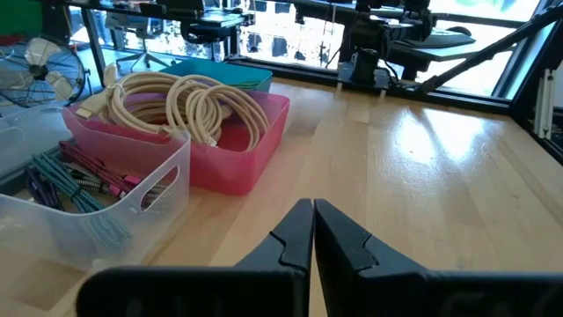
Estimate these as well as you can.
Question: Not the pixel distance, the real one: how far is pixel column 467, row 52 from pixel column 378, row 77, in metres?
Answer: It comes to 0.45 m.

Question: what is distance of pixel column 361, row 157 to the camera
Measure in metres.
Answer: Roughly 0.45 m from the viewpoint.

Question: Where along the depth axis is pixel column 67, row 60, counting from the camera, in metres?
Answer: The depth is 2.28 m.

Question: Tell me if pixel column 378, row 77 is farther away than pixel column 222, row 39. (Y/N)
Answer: N

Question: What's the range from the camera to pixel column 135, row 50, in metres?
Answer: 3.55 m from the camera.

